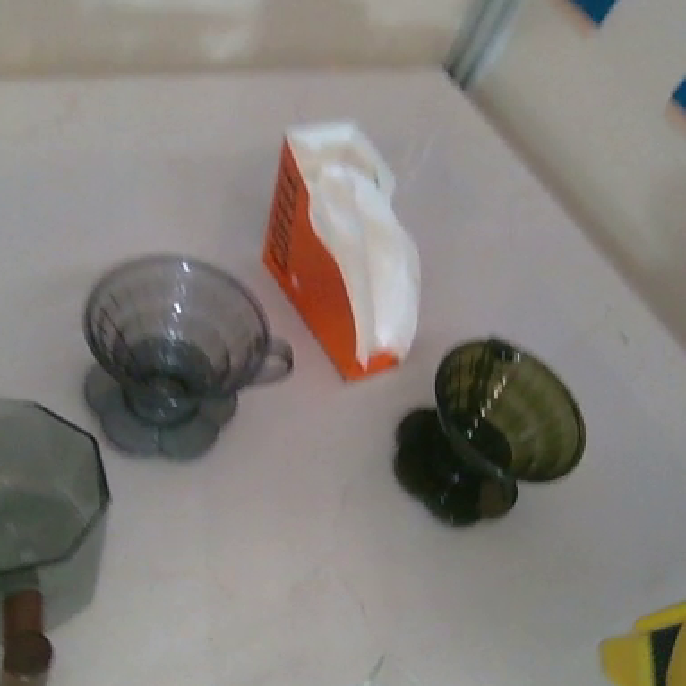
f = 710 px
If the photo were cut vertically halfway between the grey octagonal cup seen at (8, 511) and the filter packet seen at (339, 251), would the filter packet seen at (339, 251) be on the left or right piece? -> right
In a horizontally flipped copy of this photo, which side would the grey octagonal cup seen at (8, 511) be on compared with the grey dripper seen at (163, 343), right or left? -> right
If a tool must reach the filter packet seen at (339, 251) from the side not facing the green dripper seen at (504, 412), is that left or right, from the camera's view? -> left
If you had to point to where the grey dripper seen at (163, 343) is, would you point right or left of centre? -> left
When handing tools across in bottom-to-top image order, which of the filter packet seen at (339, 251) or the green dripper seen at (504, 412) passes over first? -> the green dripper
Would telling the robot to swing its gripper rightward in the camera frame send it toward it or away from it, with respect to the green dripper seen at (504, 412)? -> toward it
